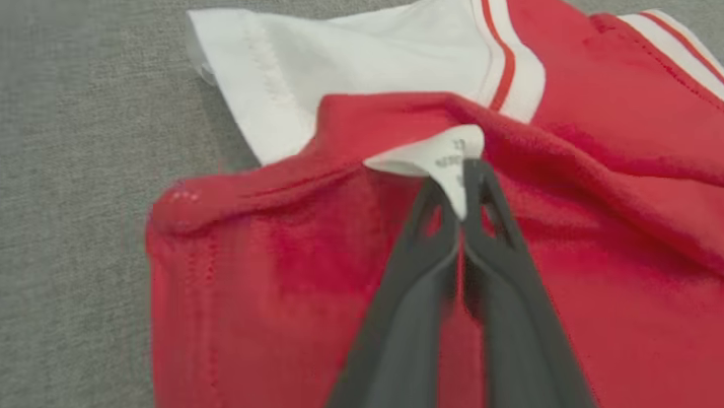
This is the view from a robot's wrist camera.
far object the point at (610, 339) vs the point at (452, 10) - the point at (452, 10)
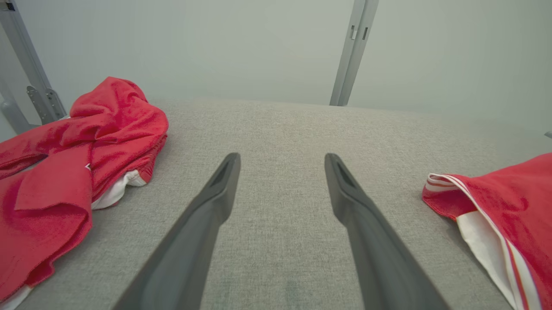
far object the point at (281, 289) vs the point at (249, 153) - the point at (249, 153)
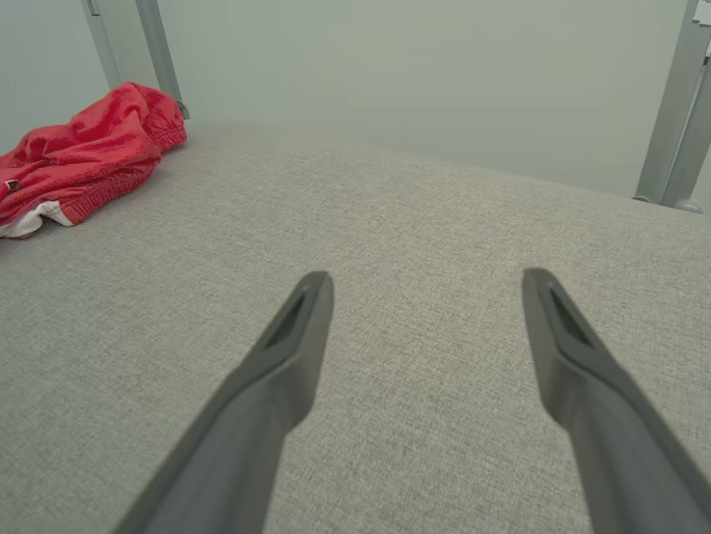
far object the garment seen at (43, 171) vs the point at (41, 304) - the garment seen at (43, 171)
